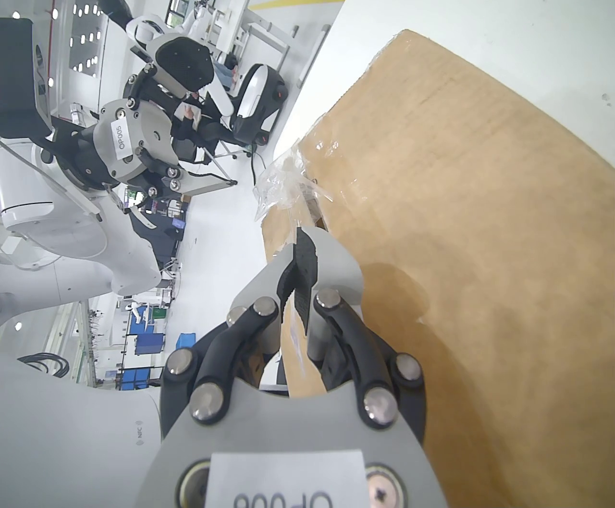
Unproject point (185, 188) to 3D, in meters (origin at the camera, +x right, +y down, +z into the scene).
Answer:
(-0.097, -0.050, 0.197)

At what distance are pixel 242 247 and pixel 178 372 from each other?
239.7 centimetres

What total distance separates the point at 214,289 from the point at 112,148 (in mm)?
2912

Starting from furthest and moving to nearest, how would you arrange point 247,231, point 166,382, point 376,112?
point 247,231 → point 376,112 → point 166,382

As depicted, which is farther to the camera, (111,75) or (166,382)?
(111,75)

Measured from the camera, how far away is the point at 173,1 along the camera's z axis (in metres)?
3.679

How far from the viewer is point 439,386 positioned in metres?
0.095

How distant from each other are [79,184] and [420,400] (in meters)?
0.308

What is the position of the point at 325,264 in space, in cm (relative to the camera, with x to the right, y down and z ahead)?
(1.1, 0.7, 9.8)

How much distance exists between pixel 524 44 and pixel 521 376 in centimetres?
33.1

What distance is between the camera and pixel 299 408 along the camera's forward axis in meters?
0.056

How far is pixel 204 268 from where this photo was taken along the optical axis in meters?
3.365

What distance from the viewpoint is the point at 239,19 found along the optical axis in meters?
1.531

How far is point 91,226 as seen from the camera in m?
0.290

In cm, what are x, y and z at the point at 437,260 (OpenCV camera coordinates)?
(6.6, 0.7, 10.6)

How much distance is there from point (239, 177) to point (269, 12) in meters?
2.313

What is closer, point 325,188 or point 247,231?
point 325,188

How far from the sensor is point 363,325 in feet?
0.253

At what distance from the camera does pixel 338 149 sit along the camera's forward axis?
182mm

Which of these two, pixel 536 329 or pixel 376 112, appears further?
pixel 376 112

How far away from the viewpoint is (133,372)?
3919 mm

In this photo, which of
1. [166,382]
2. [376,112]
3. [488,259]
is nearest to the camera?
[166,382]

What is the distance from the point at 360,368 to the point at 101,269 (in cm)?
56.1
